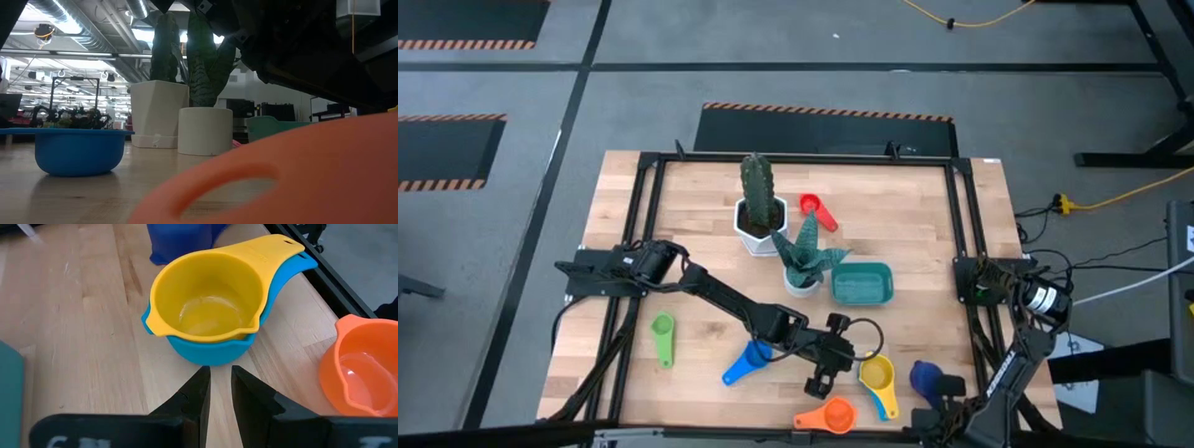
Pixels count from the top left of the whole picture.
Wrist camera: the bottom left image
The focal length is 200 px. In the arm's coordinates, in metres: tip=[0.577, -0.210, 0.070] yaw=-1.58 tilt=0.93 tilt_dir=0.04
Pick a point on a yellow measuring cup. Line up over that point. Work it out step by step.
Yellow measuring cup: at (205, 293)
Going straight down, the gripper lands at: (218, 402)
Error right in the picture ≈ -0.008 m
Error up in the picture ≈ 0.092 m
Picture right, in the arm's axes = (cos(yaw), sin(yaw)) = (cos(-1.58), sin(-1.58)) = (-0.009, -1.000)
Picture up, in the arm's axes = (-sin(yaw), cos(yaw)) = (1.000, -0.009)
Move = error right × picture right + error up × picture up = -0.008 × (-0.009, -1.000) + 0.092 × (1.000, -0.009) = (0.092, 0.007) m
New position = tip + move = (0.577, -0.210) + (0.092, 0.007) = (0.669, -0.203) m
Distance to move = √(0.092² + 0.007²) = 0.092 m
Already lined up (within 0.02 m)? 0.092 ≥ 0.02, so no
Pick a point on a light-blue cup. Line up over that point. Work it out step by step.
Light-blue cup: at (211, 349)
Going straight down, the gripper lands at: (218, 402)
Error right in the picture ≈ -0.003 m
Error up in the picture ≈ 0.020 m
Picture right, in the arm's axes = (cos(yaw), sin(yaw)) = (cos(-1.58), sin(-1.58)) = (-0.009, -1.000)
Picture up, in the arm's axes = (-sin(yaw), cos(yaw)) = (1.000, -0.009)
Move = error right × picture right + error up × picture up = -0.003 × (-0.009, -1.000) + 0.020 × (1.000, -0.009) = (0.020, 0.003) m
New position = tip + move = (0.577, -0.210) + (0.020, 0.003) = (0.597, -0.207) m
Distance to move = √(0.020² + 0.003²) = 0.02022 m
Already lined up (within 0.02 m)? 0.02022 ≥ 0.02, so no
